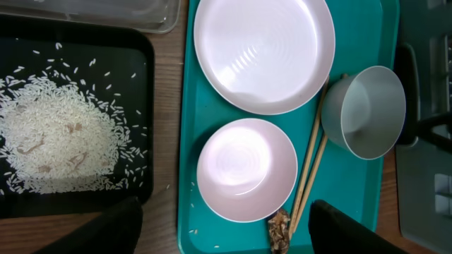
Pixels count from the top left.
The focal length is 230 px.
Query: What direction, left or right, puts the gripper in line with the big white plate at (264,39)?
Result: right
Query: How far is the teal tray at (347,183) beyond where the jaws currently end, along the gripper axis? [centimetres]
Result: about 20.6 cm
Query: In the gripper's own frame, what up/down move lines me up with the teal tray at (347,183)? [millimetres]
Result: down 158 mm
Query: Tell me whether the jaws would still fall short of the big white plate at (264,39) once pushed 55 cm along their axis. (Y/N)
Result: N
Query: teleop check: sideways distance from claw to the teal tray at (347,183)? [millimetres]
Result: right 186 mm
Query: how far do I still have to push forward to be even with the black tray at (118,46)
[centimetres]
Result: about 20.1 cm
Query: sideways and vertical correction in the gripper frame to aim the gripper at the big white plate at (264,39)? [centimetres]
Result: right 4.9 cm, up 4.5 cm
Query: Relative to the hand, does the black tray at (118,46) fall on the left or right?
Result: left
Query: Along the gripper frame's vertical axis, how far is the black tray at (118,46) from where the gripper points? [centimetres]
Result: up 4.1 cm
